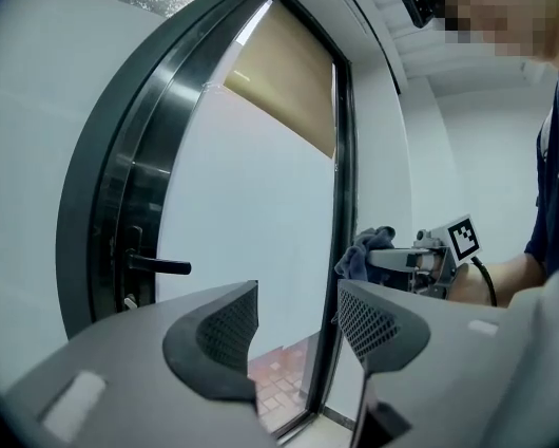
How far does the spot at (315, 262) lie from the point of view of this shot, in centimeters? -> I'd estimate 64.9 cm.
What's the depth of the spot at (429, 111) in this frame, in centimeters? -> It's roughly 84.2 cm from the lens.
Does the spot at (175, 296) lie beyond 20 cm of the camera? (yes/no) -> Yes.
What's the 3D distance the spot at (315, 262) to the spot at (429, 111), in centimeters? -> approx 163.8 cm
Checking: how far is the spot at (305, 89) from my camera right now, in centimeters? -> 55.9 cm or so.
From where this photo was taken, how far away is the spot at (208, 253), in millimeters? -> Its depth is about 374 mm.
